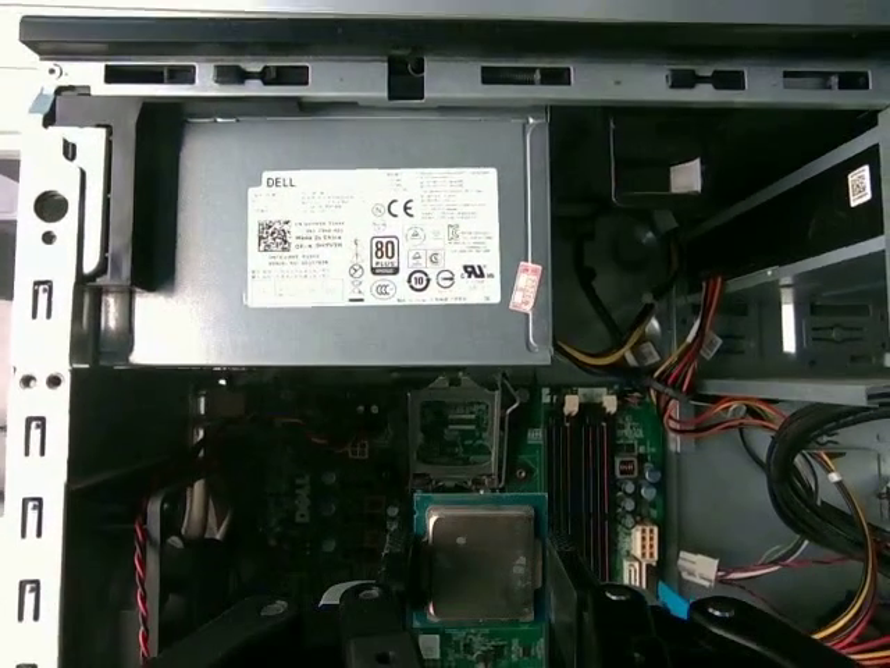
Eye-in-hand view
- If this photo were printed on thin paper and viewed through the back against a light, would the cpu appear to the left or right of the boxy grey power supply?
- left
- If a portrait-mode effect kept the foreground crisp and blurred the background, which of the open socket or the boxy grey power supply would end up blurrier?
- the open socket
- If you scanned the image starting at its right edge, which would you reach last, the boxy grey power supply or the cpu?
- the boxy grey power supply
